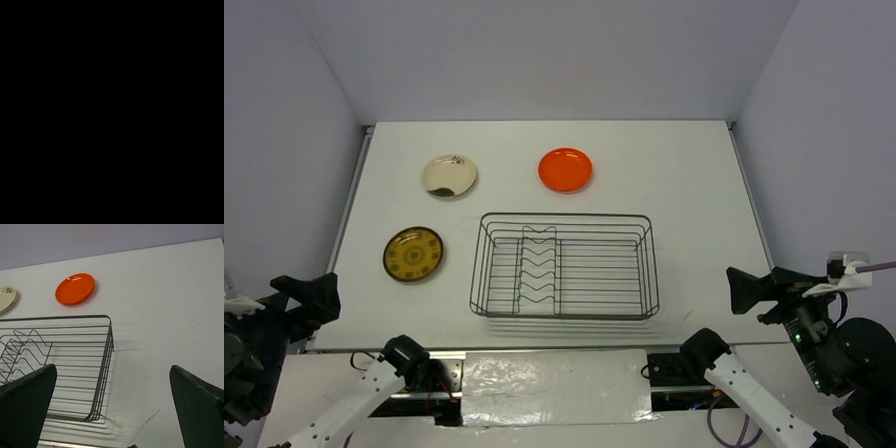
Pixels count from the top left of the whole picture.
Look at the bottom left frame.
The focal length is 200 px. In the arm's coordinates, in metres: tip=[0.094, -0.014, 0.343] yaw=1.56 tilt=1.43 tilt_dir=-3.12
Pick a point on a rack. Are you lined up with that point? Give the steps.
Rack: at (107, 340)
Where the gripper would land if lowered straight down: (156, 433)
Error right in the image ≈ -0.093 m
Error up in the image ≈ 0.203 m
Image right, in the arm's axes = (cos(yaw), sin(yaw)) = (cos(1.56), sin(1.56)) = (0.011, 1.000)
Image up, in the arm's axes = (-sin(yaw), cos(yaw)) = (-1.000, 0.011)
Move = error right × image right + error up × image up = -0.093 × (0.011, 1.000) + 0.203 × (-1.000, 0.011) = (-0.204, -0.091) m
Target = tip + move = (0.094, -0.014) + (-0.204, -0.091) = (-0.110, -0.105) m
Distance to move = √((-0.204)² + (-0.091)²) = 0.223 m
Lined up (within 0.02 m)? 0.223 ≥ 0.02, so no
